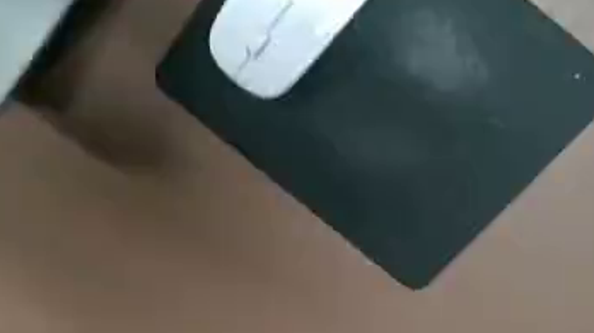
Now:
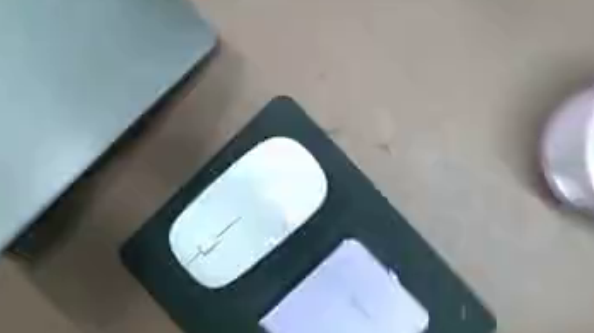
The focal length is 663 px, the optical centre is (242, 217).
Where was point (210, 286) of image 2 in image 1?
[265, 95]
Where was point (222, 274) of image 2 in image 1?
[277, 78]
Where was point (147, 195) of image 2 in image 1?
[173, 0]
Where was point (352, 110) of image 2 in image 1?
out of view
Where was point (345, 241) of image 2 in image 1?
[421, 14]
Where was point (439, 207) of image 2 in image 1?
out of view
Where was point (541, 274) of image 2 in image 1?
out of view
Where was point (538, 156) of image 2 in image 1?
out of view
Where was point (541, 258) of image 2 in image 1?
out of view
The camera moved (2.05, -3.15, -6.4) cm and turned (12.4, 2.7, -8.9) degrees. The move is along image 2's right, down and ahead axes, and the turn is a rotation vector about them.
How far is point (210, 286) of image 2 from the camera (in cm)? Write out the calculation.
Same point in image 1: (265, 95)
Lens distortion: small
Corrected for the turn = (265, 95) rotated by (-12.4, -2.7, 8.9) degrees = (241, 242)
Shift in y = 242 - 286 = -44 px
Pixels from centre = 242 - 217 = 25 px
Depth = (focal length * move down - pixels from centre * move ahead) / shift = (663 * (-3.15) - 25 * (-6.4)) / (-44) = (-2088.45 - (-160)) / (-44) = -1928.45 / (-44) = 43.8 cm
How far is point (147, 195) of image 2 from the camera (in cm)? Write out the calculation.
Same point in image 1: (173, 0)
Lens distortion: small
Corrected for the turn = (173, 0) rotated by (-12.4, -2.7, 8.9) degrees = (167, 139)
Shift in y = 139 - 195 = -56 px
Pixels from centre = 139 - 217 = -78 px
Depth = (focal length * move down - pixels from centre * move ahead) / shift = (663 * (-3.15) - (-78) * (-6.4)) / (-56) = (-2088.45 - 499.2) / (-56) = -2587.65 / (-56) = 46.2 cm
